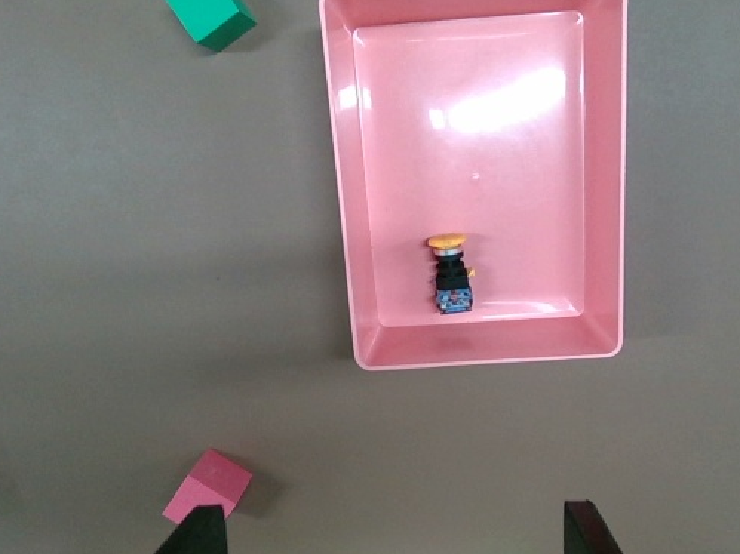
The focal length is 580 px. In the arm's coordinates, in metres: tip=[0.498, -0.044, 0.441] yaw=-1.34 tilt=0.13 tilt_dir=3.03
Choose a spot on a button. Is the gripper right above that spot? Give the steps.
Button: pixel (453, 274)
Going straight down, the gripper lands at: (437, 260)
Error right in the image ≈ 0.015 m
Error up in the image ≈ -0.014 m
Image right, in the arm's axes = (cos(yaw), sin(yaw)) = (cos(-1.34), sin(-1.34)) = (0.229, -0.973)
Image up, in the arm's axes = (-sin(yaw), cos(yaw)) = (0.973, 0.229)
Move = error right × image right + error up × image up = 0.015 × (0.229, -0.973) + (-0.014) × (0.973, 0.229) = (-0.010, -0.018) m
Goal = tip + move = (0.498, -0.044) + (-0.010, -0.018) = (0.488, -0.062) m
Distance to move = √((-0.010)² + (-0.018)²) = 0.021 m
Lined up (within 0.02 m)? 0.021 ≥ 0.02, so no
